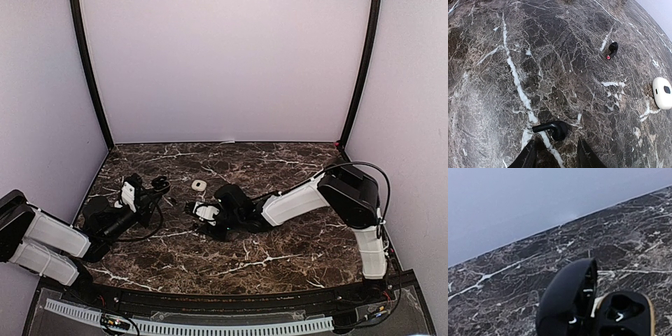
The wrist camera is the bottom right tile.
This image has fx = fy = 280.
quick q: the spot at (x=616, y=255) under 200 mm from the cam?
Nope.
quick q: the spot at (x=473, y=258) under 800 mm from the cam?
Yep.
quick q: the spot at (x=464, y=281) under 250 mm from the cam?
Nope.
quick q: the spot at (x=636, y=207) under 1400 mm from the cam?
Yep.
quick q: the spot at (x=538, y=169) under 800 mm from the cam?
Yep.
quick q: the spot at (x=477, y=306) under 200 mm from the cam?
Nope.
